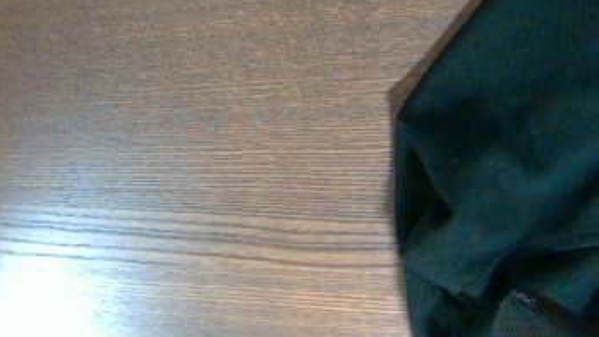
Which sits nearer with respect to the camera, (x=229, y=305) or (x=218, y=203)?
(x=218, y=203)

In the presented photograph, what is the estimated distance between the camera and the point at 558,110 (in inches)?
10.30

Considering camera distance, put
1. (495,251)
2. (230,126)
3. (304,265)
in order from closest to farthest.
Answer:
(495,251) < (230,126) < (304,265)

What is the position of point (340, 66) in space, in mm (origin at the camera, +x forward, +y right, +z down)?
(281, 20, -52)

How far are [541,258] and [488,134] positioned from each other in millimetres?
65

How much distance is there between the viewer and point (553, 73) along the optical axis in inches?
10.16

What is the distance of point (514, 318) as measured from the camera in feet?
0.321

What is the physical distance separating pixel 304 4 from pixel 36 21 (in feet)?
0.521

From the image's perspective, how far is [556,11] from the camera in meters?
0.250

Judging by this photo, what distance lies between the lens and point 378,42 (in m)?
0.274

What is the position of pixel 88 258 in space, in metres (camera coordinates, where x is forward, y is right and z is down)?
(0.355, -0.137, 0.059)

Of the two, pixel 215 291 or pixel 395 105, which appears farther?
pixel 215 291

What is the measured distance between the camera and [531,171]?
26.7 cm

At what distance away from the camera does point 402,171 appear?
288mm

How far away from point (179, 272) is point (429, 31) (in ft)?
0.663

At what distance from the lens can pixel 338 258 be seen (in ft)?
1.046

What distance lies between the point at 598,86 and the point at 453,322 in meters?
0.132

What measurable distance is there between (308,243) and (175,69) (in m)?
0.121

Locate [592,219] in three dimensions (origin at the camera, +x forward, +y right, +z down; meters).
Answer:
(0.271, 0.132, 0.022)

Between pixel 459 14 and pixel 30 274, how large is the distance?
0.315 meters

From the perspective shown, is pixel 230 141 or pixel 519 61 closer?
pixel 519 61

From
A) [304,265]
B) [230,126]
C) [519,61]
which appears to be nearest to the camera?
[519,61]

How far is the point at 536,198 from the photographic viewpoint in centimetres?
27.1
